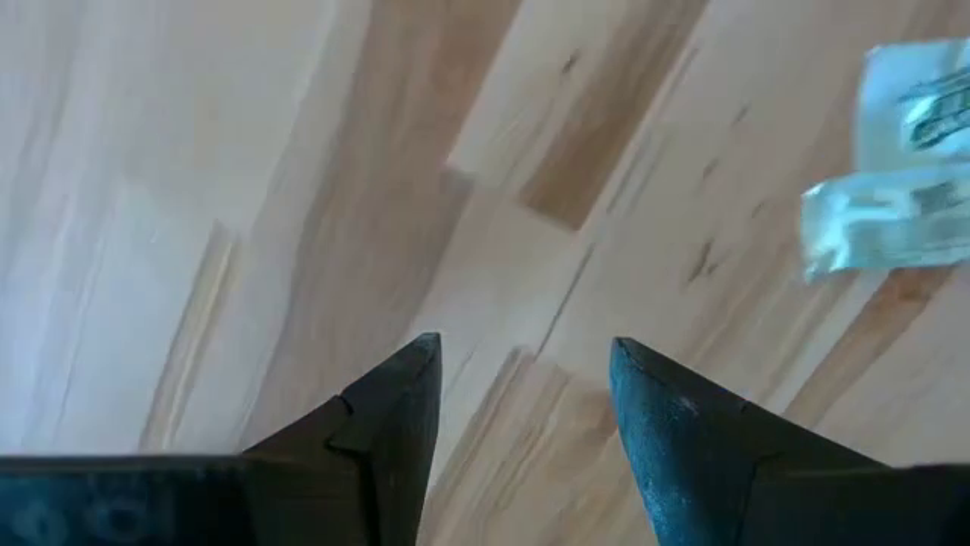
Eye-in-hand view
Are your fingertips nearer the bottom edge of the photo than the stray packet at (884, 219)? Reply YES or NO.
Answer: YES.
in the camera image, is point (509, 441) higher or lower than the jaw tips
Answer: Lower.
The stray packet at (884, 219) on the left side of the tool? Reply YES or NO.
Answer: NO.
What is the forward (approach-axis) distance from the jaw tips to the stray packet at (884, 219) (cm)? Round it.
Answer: 4
